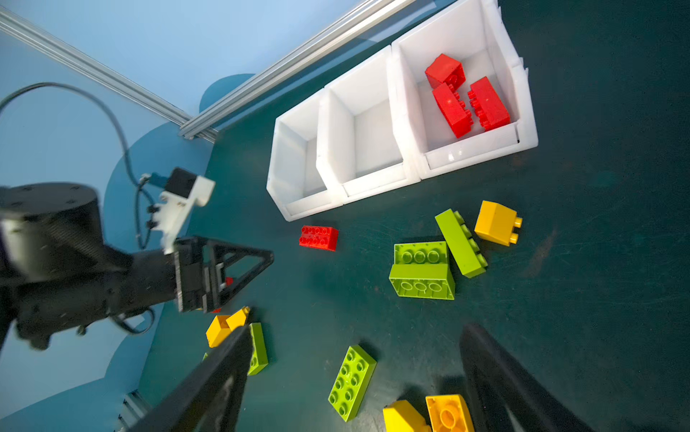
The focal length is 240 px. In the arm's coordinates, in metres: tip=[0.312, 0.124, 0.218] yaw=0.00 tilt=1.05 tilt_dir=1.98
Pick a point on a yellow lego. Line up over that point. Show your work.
Yellow lego: at (497, 219)
Spot straight below the gripper: (466, 340)
Gap right in the picture ≈ 0.054 m
Gap up in the picture ≈ 0.101 m
Picture right, in the arm's axes = (cos(yaw), sin(yaw)) = (cos(0.00), sin(0.00)) = (1.000, 0.000)
Picture up, in the arm's axes = (-sin(yaw), cos(yaw)) = (0.000, 1.000)
Move = gap right × picture right + gap up × picture up = 0.054 × (1.000, 0.000) + 0.101 × (0.000, 1.000) = (0.054, 0.101) m
Target = tip + move = (0.312, 0.124) + (0.054, 0.101) = (0.366, 0.225) m
Distance to move = √(0.054² + 0.101²) = 0.115 m
Lined up before the move (within 0.02 m)? 0.115 ≥ 0.02, so no
